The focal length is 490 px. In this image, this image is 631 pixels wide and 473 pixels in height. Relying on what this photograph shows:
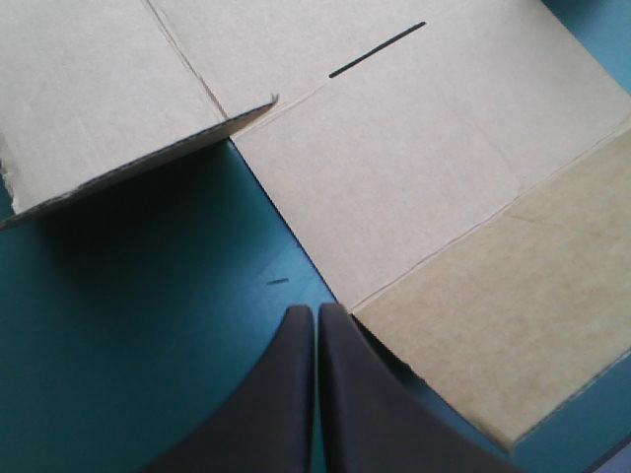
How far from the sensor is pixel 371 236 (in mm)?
215

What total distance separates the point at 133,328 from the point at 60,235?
5.4cm

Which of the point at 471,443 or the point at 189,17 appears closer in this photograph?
the point at 471,443

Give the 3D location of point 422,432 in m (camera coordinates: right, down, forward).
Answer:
(0.015, 0.030, 0.066)

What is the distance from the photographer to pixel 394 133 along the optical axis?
22.9 centimetres

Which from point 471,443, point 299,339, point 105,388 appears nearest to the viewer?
point 471,443

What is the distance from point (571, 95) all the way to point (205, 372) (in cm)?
20.9

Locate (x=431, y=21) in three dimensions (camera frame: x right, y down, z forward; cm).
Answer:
(6.0, -9.6, 24.5)

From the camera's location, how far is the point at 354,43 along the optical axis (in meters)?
0.242

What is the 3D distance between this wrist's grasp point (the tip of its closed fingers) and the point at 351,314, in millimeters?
88

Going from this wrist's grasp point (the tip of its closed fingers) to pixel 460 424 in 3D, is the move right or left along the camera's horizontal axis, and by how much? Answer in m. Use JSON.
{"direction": "right", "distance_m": 0.057}

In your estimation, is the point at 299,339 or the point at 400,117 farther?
the point at 400,117

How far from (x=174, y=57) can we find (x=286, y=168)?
0.260ft

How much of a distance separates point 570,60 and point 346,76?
0.109 metres

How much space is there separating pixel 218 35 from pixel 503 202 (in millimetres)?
157

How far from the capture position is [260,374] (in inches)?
3.31

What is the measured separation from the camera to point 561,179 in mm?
220

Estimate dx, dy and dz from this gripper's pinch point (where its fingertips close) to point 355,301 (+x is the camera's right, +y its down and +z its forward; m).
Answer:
(0.017, 0.006, 0.088)

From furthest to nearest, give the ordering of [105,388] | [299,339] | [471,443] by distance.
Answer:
1. [105,388]
2. [299,339]
3. [471,443]

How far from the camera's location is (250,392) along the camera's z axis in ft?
0.258

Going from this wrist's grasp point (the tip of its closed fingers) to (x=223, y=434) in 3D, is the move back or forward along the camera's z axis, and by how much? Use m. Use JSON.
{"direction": "back", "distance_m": 0.053}

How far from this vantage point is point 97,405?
0.643ft

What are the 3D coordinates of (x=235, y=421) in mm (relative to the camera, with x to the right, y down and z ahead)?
(-11, 30, 70)

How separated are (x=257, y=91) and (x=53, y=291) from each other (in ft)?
0.416

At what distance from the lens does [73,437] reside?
0.193m

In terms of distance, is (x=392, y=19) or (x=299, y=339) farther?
(x=392, y=19)

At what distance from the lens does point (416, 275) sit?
0.688 ft
